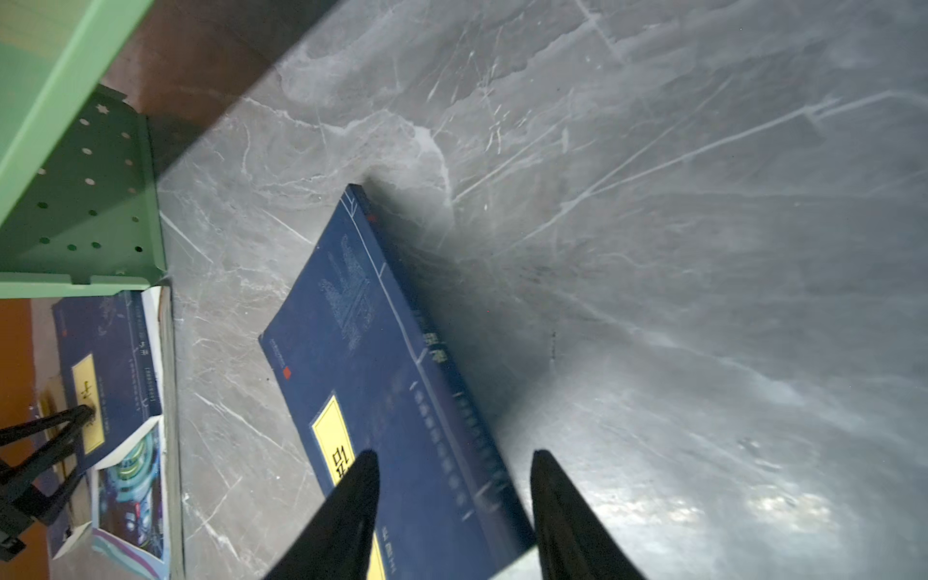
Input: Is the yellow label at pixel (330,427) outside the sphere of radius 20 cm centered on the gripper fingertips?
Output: No
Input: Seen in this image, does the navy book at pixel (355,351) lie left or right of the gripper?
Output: left
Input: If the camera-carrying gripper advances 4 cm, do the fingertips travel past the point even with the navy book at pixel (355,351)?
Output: No
